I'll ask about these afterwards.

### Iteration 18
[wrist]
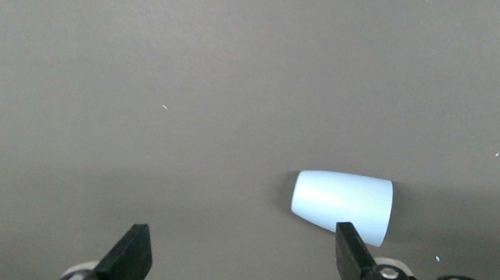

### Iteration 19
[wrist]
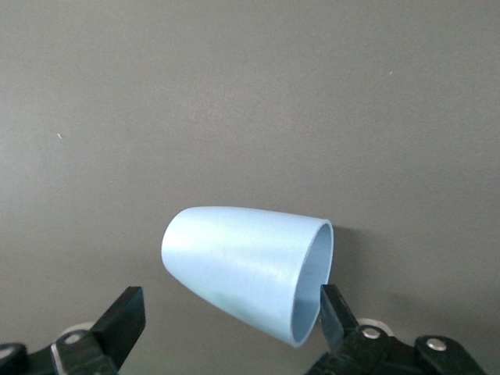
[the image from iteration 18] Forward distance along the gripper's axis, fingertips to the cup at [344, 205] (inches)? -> Something like 7.2 inches.
